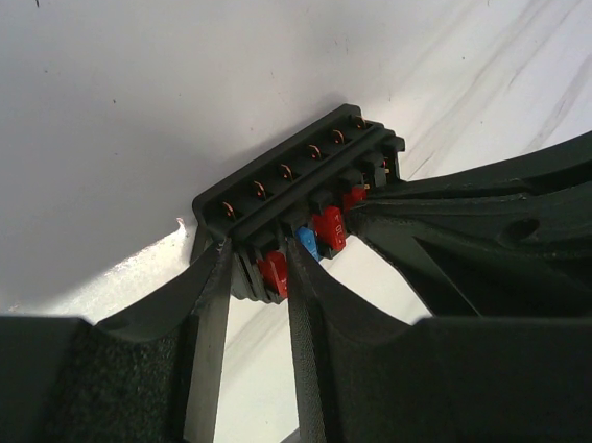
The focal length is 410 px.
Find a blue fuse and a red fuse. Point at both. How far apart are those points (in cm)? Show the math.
Blue fuse: pixel (305, 235), depth ≈ 15.1 cm
Red fuse: pixel (328, 224), depth ≈ 15.4 cm
Difference in the image plane ≈ 1.0 cm
Depth difference = 15.4 - 15.1 = 0.3 cm
Total distance = sqrt(difference in the image plane^2 + depth difference^2) = sqrt(1.0^2 + 0.3^2) = 1.0 cm
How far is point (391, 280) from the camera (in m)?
0.273
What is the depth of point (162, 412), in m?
0.062
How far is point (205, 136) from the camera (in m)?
0.154
